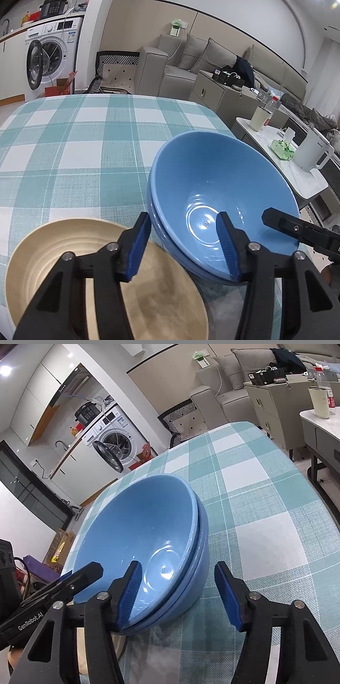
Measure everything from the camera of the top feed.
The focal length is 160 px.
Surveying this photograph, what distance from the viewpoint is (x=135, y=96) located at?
47.0cm

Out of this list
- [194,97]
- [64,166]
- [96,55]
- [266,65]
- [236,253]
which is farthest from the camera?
[266,65]

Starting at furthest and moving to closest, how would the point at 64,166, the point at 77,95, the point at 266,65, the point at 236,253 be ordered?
the point at 266,65, the point at 77,95, the point at 64,166, the point at 236,253

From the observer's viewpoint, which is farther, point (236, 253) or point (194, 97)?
point (194, 97)

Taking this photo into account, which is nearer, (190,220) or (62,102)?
(190,220)

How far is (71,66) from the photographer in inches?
41.39

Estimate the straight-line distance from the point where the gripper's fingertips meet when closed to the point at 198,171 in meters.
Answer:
0.079

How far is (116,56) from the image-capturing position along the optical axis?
1.505 m

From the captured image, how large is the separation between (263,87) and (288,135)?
1.210 m

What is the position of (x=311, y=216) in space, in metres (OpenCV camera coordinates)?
(1.215, 0.403, 0.941)

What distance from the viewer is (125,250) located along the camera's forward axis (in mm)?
79

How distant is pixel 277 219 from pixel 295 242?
31 mm

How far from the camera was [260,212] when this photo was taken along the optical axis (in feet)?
0.564

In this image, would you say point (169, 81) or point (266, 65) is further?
point (266, 65)

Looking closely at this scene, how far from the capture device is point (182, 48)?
148.4cm

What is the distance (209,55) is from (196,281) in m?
1.792

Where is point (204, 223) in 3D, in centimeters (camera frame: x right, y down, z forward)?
(4.1, 6.6, 18.6)

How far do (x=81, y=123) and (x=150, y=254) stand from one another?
0.314 meters

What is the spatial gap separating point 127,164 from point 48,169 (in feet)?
0.468

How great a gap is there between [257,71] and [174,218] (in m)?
2.605

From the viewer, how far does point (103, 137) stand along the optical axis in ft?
0.970

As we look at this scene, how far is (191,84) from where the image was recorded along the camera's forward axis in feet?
4.204

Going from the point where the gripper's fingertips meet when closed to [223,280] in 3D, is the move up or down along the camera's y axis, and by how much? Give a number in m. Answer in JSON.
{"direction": "down", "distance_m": 0.033}

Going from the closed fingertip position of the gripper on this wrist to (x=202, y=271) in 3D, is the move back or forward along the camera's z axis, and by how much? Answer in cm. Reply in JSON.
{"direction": "back", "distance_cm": 4.3}

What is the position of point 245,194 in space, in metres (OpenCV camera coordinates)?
(0.099, 0.032, 0.194)

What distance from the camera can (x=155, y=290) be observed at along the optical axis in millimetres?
126

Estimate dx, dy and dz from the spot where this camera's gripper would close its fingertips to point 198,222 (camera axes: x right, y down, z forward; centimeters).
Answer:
(2.3, 2.6, 5.5)
